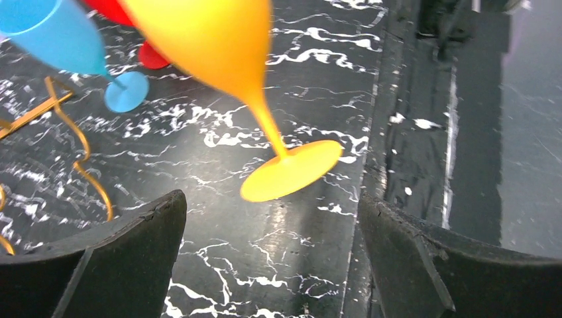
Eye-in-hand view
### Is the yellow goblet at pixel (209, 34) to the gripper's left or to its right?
left

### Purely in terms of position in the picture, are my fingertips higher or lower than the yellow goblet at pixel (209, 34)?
lower

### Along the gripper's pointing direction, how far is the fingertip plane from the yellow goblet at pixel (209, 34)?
5.8 cm

